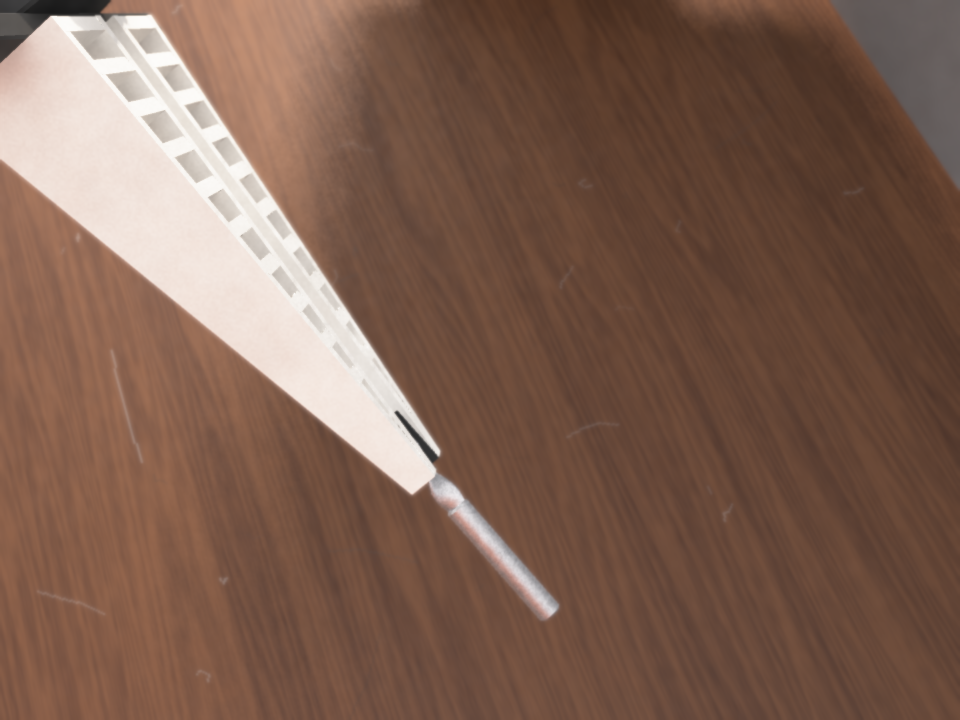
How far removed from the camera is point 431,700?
0.49 m

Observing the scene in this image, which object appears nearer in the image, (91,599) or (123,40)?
(123,40)

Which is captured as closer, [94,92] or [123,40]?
[94,92]

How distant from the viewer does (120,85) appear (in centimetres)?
30.6

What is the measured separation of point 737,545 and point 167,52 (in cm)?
27.8

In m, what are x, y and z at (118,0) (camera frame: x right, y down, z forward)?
(-0.160, -0.159, 0.671)

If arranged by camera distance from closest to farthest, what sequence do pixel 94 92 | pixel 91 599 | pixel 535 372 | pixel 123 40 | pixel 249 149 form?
pixel 94 92 < pixel 123 40 < pixel 91 599 < pixel 535 372 < pixel 249 149

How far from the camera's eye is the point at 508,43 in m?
0.66

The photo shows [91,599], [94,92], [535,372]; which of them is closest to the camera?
[94,92]

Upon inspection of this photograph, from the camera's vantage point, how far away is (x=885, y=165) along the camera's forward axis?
61.7 centimetres

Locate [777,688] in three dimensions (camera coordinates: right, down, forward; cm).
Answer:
(9.8, 10.8, 49.7)

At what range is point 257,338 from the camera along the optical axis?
305 millimetres

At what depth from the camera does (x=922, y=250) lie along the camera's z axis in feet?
1.95

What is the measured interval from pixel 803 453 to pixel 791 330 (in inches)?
2.10

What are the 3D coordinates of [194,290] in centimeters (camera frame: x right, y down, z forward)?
(-5.6, -1.4, 29.9)

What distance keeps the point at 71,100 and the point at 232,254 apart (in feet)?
0.14

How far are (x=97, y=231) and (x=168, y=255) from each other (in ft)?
0.05

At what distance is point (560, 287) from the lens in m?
0.58

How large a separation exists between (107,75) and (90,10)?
0.157 feet

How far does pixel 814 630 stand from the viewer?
508 mm

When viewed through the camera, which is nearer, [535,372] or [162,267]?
[162,267]

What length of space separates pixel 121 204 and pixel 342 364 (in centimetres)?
5.4

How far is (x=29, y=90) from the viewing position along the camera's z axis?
0.921 feet
